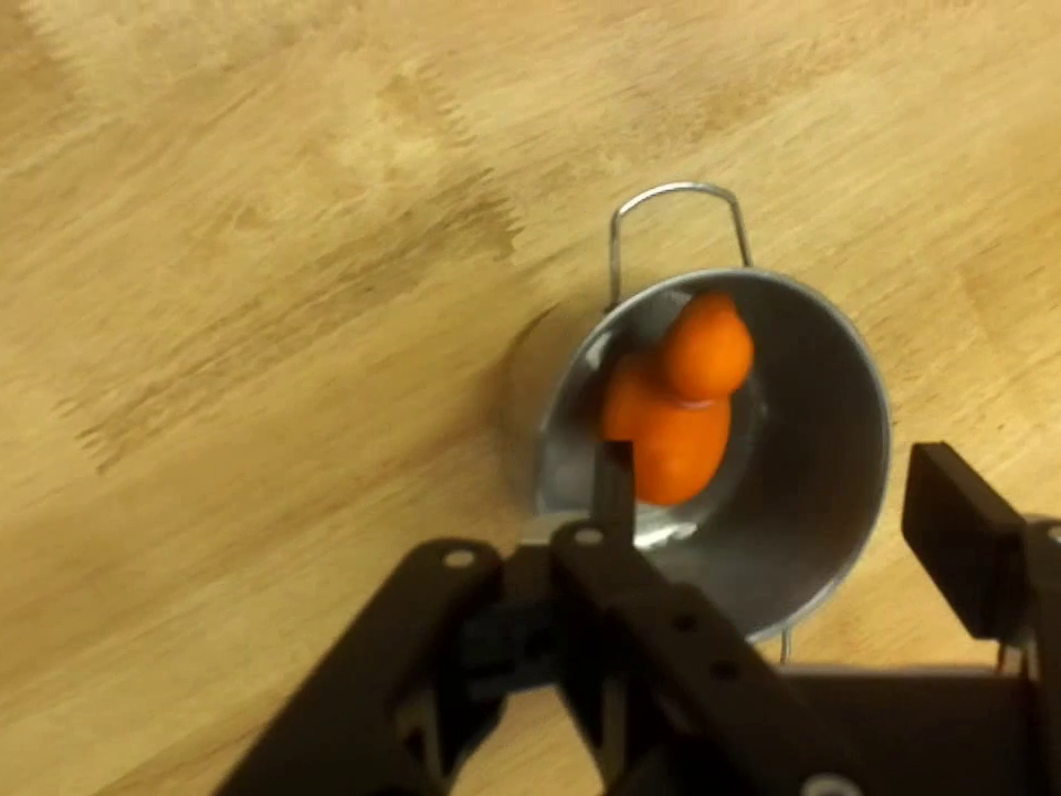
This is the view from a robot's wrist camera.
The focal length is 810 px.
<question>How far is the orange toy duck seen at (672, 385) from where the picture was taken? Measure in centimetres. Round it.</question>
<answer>21 cm</answer>
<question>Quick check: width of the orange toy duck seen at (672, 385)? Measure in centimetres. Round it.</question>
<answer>3 cm</answer>
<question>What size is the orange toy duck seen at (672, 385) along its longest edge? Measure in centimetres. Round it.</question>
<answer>6 cm</answer>
